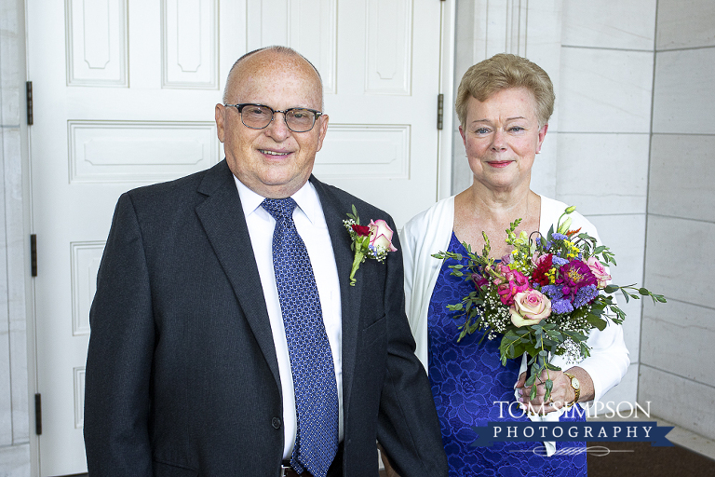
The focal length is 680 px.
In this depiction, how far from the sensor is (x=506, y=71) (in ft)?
7.10

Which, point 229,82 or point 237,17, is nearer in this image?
point 229,82

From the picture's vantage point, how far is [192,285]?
67.0 inches

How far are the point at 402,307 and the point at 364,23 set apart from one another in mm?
2218

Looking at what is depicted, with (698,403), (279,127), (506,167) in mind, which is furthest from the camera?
(698,403)

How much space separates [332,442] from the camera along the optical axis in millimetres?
1811

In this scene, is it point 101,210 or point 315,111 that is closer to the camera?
point 315,111

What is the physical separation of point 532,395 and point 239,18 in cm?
251

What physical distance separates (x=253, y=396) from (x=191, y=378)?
0.53 ft

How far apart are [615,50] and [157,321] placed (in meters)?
3.82

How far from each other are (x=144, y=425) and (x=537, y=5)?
3259mm

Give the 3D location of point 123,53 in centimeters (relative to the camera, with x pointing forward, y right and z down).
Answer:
(339, -116, -92)

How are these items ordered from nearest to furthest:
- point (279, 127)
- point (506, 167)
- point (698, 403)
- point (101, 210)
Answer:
point (279, 127)
point (506, 167)
point (101, 210)
point (698, 403)

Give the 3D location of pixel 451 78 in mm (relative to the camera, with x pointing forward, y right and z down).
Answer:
(3986, 552, -933)

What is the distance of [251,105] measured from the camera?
178 cm

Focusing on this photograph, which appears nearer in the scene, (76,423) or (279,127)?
(279,127)

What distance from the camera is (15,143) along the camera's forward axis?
312 cm

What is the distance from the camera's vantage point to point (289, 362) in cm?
175

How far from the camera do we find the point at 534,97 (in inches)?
87.2

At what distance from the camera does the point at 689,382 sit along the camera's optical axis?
14.6 ft

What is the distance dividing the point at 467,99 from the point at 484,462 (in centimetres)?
119

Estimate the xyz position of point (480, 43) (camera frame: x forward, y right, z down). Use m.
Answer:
(3.83, 0.69, -1.10)

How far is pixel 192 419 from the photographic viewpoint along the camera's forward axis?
1708 millimetres
